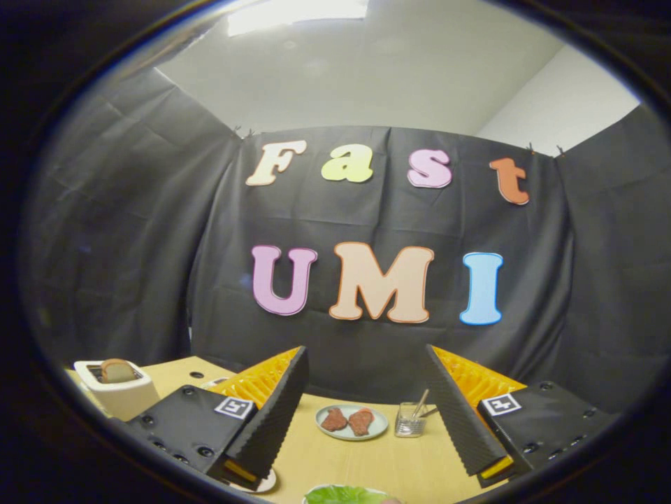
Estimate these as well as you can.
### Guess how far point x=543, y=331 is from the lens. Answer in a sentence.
The depth of point x=543, y=331 is 21.3 inches.

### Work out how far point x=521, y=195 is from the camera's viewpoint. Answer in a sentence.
By my estimate, point x=521, y=195 is 28.0 inches from the camera.

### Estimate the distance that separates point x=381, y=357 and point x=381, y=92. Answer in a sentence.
Measured point to point, point x=381, y=357 and point x=381, y=92 are 79.8 inches apart.

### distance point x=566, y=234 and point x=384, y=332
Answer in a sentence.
The Euclidean distance from point x=566, y=234 to point x=384, y=332 measures 35.7 inches.

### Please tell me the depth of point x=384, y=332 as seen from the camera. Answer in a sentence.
Relative to the camera, point x=384, y=332 sits at a depth of 28.7 inches.

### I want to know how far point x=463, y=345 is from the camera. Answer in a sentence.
By my estimate, point x=463, y=345 is 25.2 inches from the camera.

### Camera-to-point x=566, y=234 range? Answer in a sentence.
The camera sees point x=566, y=234 at a depth of 23.1 inches.

